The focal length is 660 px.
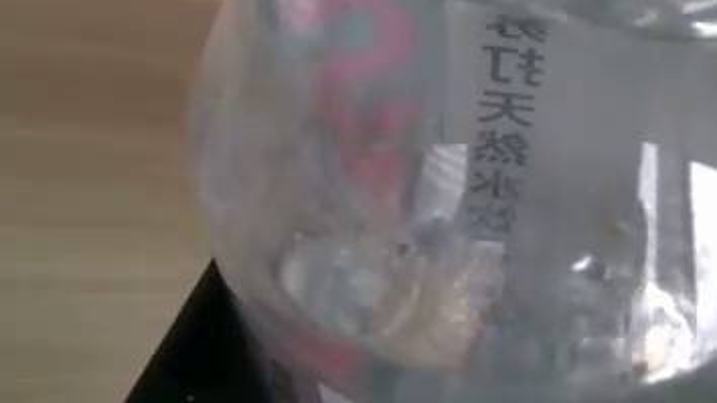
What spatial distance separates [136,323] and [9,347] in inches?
3.53

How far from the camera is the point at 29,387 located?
1.600ft

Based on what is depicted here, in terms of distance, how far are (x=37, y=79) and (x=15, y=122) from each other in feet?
0.167

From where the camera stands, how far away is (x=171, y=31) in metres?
0.684

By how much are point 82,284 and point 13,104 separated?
0.182 metres

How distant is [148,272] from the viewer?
56.0cm

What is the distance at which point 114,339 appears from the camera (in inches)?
20.78

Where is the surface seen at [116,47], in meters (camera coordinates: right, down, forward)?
(-0.233, -0.150, 0.661)

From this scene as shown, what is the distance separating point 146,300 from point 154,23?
29.7 cm

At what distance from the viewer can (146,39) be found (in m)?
0.677

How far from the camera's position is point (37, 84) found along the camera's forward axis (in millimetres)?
616

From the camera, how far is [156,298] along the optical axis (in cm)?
55.2

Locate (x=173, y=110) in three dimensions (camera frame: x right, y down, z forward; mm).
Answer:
(-174, -87, 642)

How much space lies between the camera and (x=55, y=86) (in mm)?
620
